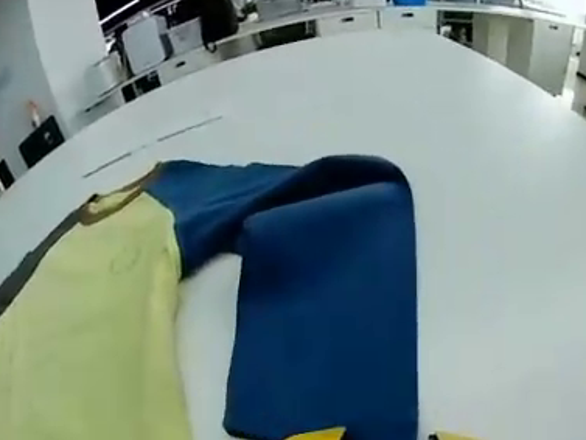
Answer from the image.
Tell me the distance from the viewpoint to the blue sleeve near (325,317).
Roughly 16.1 cm.
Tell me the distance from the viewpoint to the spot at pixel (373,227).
Roughly 19.6 cm.
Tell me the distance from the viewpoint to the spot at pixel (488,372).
Roughly 11.5 cm.
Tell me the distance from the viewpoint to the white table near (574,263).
Roughly 14.1 cm.
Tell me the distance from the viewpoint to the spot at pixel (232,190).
Roughly 28.1 cm.
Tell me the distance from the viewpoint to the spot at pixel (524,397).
Roughly 10.0 cm.
